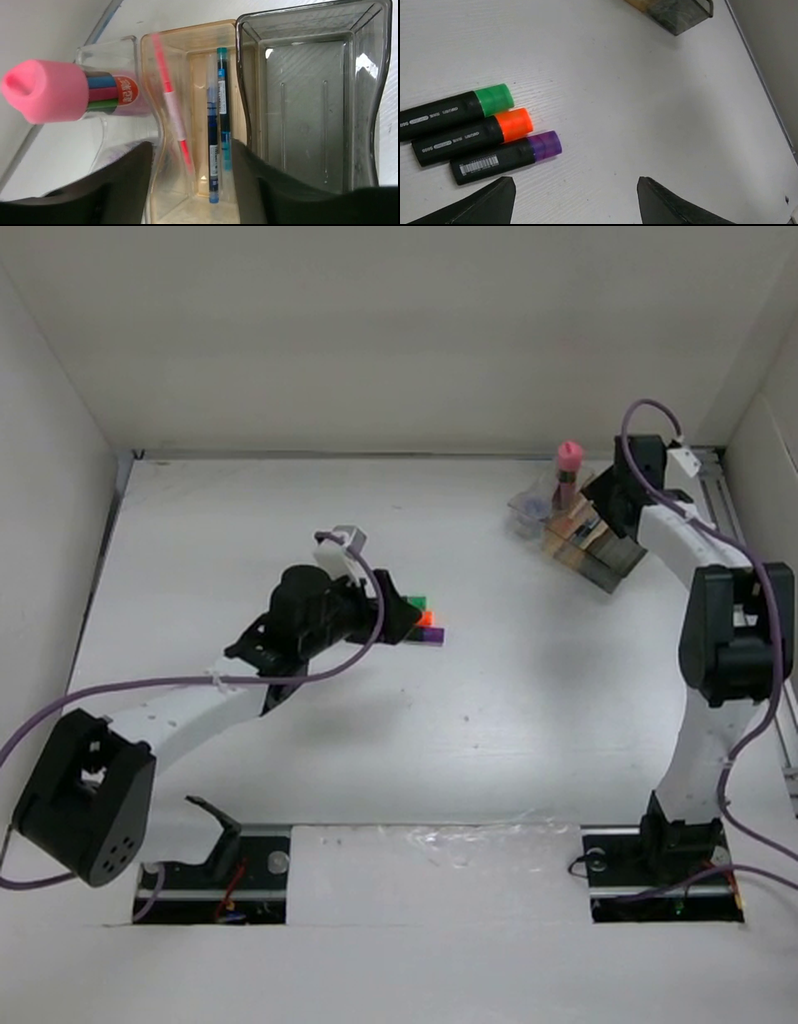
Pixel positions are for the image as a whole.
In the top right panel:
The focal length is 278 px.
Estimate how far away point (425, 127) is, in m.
0.229
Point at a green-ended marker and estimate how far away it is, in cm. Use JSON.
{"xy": [450, 111], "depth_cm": 24.0}
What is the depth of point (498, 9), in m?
0.300
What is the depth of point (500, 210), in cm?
12.8
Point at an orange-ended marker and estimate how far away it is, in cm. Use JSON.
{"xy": [474, 136], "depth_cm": 24.6}
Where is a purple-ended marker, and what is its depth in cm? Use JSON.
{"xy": [506, 157], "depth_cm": 25.6}
